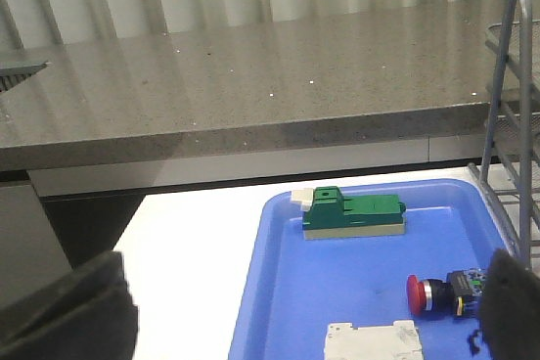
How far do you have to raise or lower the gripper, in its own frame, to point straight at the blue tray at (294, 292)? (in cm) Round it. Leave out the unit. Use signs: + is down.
+20
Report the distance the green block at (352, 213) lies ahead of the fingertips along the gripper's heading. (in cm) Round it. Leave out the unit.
40
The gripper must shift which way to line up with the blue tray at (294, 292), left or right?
left
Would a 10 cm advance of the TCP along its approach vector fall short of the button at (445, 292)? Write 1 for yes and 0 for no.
1
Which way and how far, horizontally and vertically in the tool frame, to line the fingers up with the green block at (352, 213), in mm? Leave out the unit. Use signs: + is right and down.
(+50, +151)
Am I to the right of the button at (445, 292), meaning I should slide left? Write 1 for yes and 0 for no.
0
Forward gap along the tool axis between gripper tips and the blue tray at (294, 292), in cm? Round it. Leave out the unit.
32
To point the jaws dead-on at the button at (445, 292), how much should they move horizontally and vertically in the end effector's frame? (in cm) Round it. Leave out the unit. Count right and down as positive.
(+12, +17)
